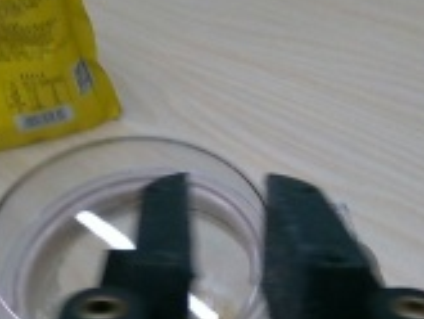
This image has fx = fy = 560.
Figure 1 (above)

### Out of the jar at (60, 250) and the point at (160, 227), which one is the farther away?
the jar at (60, 250)

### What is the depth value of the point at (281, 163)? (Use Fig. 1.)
12.2 inches

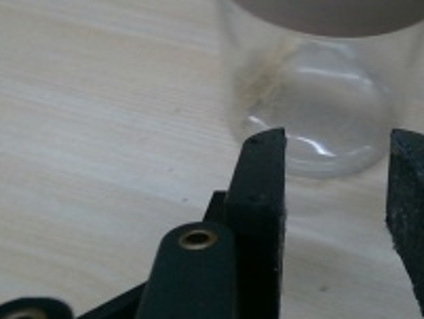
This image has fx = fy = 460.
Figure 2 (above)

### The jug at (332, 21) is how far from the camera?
4.6 inches

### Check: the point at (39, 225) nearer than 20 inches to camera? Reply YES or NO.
YES

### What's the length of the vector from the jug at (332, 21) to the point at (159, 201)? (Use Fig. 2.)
4.0 inches

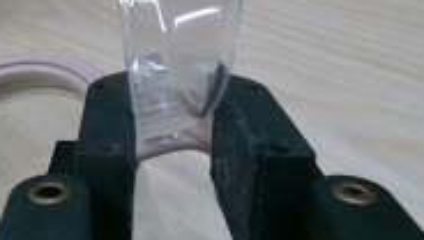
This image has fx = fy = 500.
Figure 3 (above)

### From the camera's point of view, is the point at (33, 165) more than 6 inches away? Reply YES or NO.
YES

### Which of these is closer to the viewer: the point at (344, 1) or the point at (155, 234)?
the point at (155, 234)

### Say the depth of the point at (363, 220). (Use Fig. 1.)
10.8 inches

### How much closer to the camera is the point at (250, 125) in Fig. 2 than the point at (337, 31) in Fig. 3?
3.5 inches

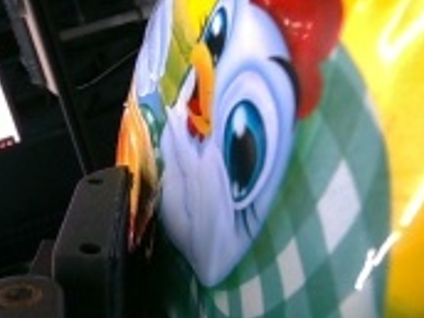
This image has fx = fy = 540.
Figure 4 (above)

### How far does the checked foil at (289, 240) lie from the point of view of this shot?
2.6 inches

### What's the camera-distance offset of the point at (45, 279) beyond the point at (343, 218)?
1.0 inches

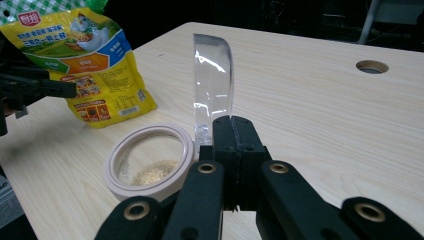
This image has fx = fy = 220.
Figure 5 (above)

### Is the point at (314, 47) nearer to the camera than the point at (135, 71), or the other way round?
the point at (135, 71)

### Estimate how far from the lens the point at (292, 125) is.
12.4 inches

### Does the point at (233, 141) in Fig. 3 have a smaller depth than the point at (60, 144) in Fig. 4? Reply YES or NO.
YES

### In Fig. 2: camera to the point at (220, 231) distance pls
2.9 inches

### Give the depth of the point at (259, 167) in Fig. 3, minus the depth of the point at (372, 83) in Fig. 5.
-10.9 inches

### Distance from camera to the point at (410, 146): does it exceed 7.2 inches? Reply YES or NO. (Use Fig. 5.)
YES

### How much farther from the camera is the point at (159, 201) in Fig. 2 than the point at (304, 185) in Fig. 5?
4.9 inches

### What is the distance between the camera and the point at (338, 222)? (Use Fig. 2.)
6.8 inches

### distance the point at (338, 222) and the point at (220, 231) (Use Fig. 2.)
4.4 inches

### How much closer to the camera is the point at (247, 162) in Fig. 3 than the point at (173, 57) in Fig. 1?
12.3 inches

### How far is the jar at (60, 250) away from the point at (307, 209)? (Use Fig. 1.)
3.8 inches

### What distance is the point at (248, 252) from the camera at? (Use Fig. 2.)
3.0 inches

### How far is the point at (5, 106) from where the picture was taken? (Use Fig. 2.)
8.8 inches

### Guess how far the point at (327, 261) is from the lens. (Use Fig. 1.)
3.1 inches

